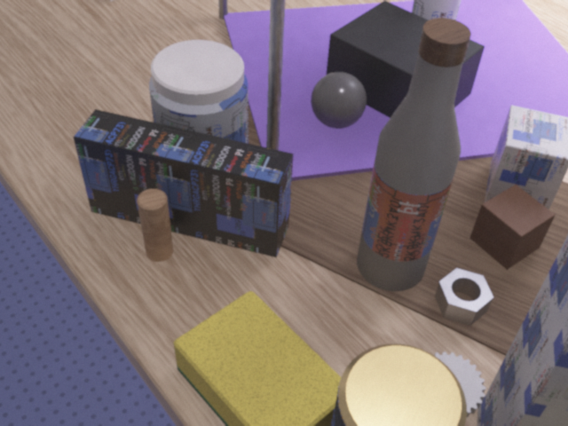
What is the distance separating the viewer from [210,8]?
87.2cm

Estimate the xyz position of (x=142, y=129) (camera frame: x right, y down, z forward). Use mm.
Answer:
(-116, -69, 564)

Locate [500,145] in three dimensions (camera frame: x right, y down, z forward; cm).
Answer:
(20.3, -6.3, 63.5)

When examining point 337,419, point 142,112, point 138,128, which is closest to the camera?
point 337,419

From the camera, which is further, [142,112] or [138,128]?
[142,112]

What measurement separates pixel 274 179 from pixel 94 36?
404 mm

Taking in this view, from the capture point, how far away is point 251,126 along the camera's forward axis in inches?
28.00

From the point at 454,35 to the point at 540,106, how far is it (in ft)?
1.23

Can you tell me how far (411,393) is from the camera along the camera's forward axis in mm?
387

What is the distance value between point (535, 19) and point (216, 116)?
1.703ft

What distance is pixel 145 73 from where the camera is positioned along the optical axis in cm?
77.1

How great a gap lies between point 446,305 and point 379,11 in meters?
0.36

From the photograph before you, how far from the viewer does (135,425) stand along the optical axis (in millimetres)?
1275

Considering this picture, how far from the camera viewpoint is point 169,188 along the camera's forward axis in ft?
1.86

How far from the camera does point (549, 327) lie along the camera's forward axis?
359 millimetres

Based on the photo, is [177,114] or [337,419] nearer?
[337,419]

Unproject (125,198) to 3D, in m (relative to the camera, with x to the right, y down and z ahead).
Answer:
(-0.136, -0.013, 0.591)

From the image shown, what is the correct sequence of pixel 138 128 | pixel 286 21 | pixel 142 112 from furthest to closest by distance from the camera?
1. pixel 286 21
2. pixel 142 112
3. pixel 138 128

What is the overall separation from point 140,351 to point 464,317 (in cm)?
25.6

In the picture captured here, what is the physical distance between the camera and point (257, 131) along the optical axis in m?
0.70

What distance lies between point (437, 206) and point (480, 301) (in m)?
0.10

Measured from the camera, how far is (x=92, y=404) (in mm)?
1301
